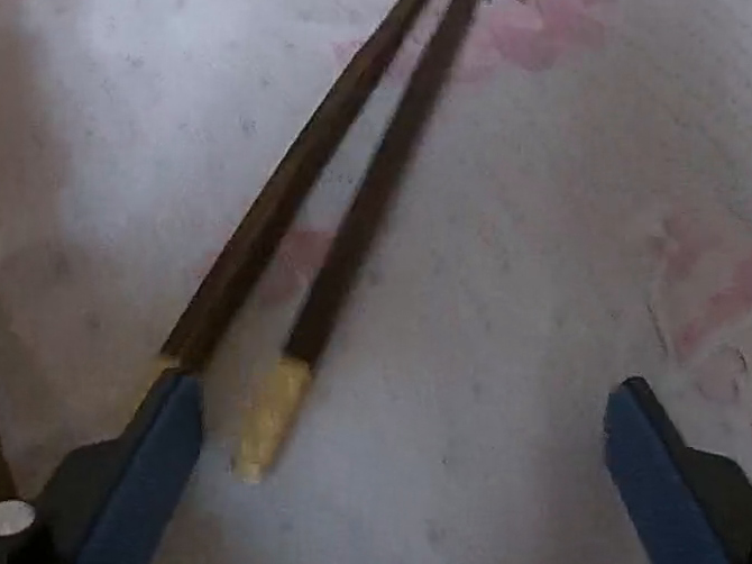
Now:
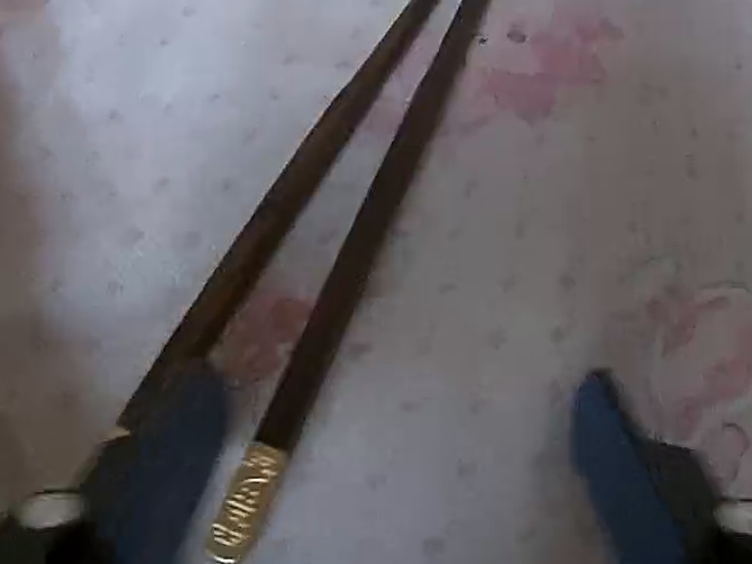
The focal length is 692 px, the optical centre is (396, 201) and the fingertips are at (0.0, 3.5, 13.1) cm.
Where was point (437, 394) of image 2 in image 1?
[451, 319]
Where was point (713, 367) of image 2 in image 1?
[710, 298]
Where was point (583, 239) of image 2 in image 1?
[585, 179]
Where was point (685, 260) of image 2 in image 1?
[681, 200]
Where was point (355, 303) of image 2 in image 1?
[373, 236]
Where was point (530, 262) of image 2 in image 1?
[536, 198]
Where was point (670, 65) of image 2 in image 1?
[664, 26]
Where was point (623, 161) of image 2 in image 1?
[621, 109]
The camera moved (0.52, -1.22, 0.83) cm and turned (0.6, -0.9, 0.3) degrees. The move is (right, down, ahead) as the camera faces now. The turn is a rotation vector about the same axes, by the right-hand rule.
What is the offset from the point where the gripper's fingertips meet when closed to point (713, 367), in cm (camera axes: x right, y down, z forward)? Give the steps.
Same point in image 1: (710, 298)
Lens distortion: too large to triangulate
Estimated depth ≈ 12.7 cm
Right of the camera ≈ 6.4 cm
Down from the camera ≈ 3.4 cm
From the fingertips = (right, down, depth) - fingertips = (6.4, 3.4, 12.7) - (0.0, 3.5, 13.1) = (6.4, -0.1, -0.4) cm
Between the fingers? no
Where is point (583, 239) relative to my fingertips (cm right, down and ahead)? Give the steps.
Same point in image 1: (585, 179)
Lens distortion: small
With the camera's turn undone = (585, 179) rotated by (-0.6, 0.9, -0.3) degrees = (597, 185)
Disparity in y = 185 - 239 = -54 px
Pixels from centre = 185 - 201 = -16 px
Depth = (focal length · move down - pixels from centre · move ahead) / disparity = (692 · (-1.22) - (-16) · 0.83) / (-54) = (-844.24 - (-13.28)) / (-54) = -830.96 / (-54) = 15.4 cm
Right of the camera = (x - centre x) · depth / focal length = (583 - 396) · 15.4 / 692 = 4.2 cm
Down from the camera = (y - centre y) · depth / focal length = (239 - 201) · 15.4 / 692 = 0.8 cm
From the fingertips = (right, down, depth) - fingertips = (4.2, 0.8, 15.4) - (0.0, 3.5, 13.1) = (4.2, -2.7, 2.3) cm
Between the fingers? no
